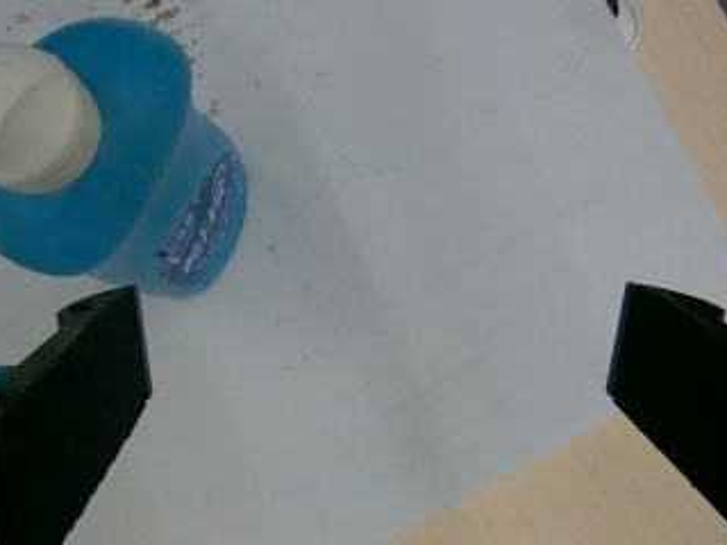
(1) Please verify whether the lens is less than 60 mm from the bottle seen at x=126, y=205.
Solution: No
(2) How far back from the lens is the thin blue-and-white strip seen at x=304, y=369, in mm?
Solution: No thin blue-and-white strip in view, so I can't say.
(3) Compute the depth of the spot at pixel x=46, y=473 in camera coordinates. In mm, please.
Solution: The spot at pixel x=46, y=473 sits about 62 mm away.
